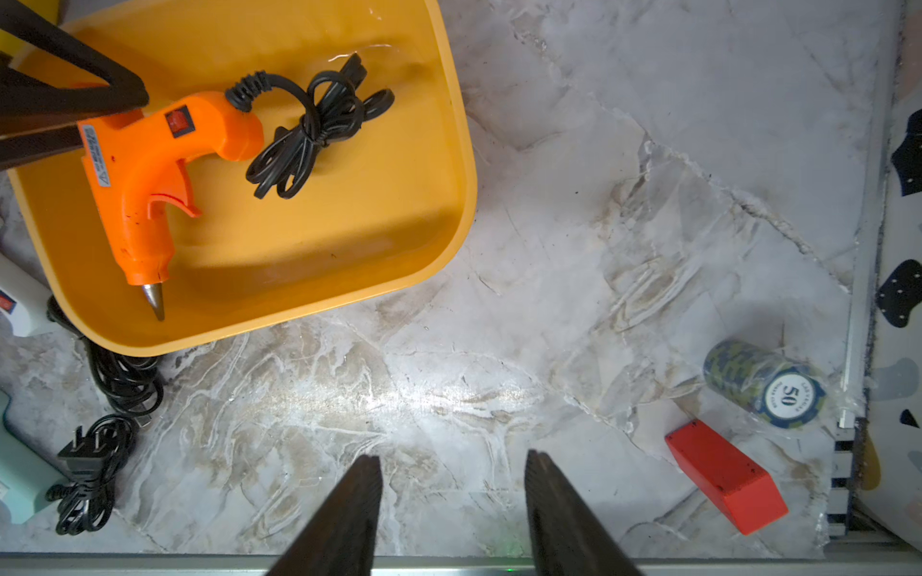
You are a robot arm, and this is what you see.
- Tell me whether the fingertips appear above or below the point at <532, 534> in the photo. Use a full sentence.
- The fingertips appear above the point at <532, 534> in the photo.
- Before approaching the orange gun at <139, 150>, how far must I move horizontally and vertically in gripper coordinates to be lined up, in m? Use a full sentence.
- The gripper should go 0.172 meters to the left and 0.071 meters up.
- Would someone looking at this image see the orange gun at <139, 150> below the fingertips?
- No.
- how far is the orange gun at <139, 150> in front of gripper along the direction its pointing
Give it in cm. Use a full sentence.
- The axial distance from the jaws to the orange gun at <139, 150> is 12.2 centimeters.
